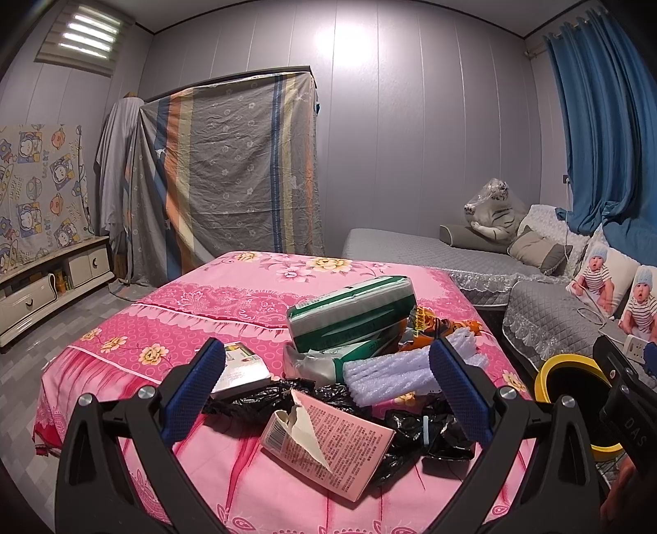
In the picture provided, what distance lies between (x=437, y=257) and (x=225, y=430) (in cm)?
145.2

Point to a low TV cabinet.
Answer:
(50, 288)

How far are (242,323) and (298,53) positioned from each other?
2.415 meters

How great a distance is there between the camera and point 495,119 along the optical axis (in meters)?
1.699

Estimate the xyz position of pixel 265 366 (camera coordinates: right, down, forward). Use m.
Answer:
(-0.064, 0.100, 0.235)

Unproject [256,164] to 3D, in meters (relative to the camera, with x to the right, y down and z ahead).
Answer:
(-0.472, -0.671, 1.507)

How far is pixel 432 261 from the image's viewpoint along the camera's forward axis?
130.9 centimetres

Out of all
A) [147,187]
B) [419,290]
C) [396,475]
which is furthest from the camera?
[147,187]

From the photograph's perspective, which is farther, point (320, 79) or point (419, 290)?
point (320, 79)

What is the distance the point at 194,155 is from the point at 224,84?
0.574m

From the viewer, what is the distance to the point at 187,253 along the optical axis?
167.9cm

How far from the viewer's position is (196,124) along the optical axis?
1.433 meters

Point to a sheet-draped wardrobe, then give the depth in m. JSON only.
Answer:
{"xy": [229, 172], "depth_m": 1.531}

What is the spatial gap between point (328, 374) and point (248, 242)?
1.529 metres

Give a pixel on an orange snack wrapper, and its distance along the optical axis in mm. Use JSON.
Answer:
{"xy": [439, 324], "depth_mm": 269}

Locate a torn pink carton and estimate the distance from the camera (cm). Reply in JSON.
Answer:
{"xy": [340, 447], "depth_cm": 14.9}

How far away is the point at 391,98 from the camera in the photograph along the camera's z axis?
1765 millimetres

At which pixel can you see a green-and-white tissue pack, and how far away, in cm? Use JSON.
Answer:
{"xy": [352, 312], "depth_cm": 29.1}

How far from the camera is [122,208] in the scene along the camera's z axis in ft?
5.326

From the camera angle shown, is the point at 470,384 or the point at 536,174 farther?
the point at 536,174

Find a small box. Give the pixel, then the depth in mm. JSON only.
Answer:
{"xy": [241, 365], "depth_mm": 231}

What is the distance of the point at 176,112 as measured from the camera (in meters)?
1.402

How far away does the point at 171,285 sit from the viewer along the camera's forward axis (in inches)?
20.80
